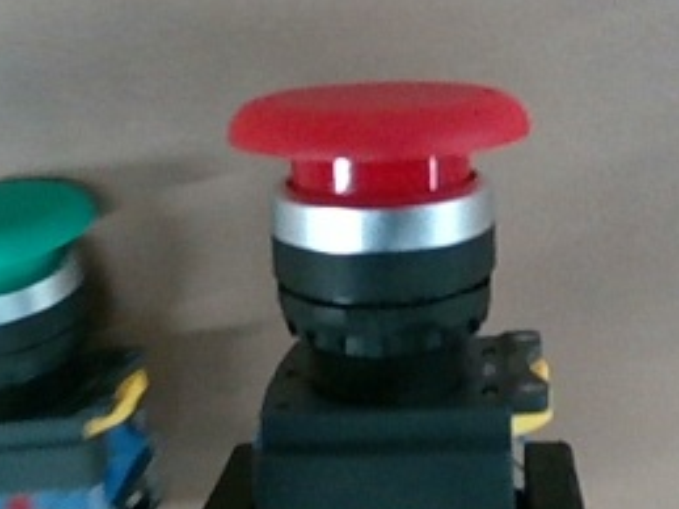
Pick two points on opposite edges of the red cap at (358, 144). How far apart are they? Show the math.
Real size: about 3.7 cm
Edge pixels: (232, 144), (509, 144)
Size in the image = 509 - 232 = 277 px
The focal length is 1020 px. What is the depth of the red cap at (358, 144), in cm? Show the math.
Depth = focal length * real size / size in the image = 1020 * 3.7 / 277 = 13.6 cm
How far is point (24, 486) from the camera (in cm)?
19.4
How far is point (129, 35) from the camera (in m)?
0.201
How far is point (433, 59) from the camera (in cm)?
20.3
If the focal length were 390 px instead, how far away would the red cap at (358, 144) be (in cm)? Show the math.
Depth = focal length * real size / size in the image = 390 * 3.7 / 277 = 5.2 cm
